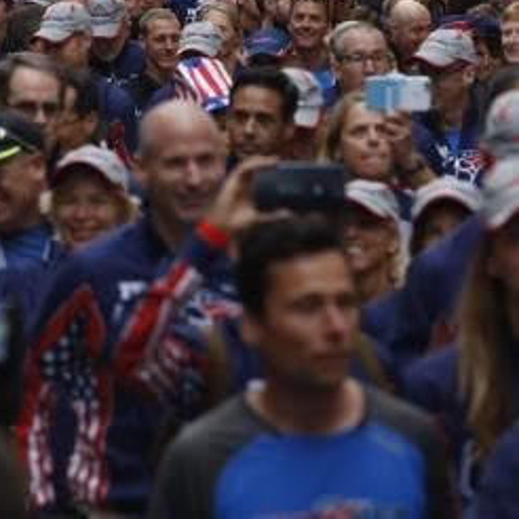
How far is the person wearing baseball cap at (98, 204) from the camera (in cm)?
874.2
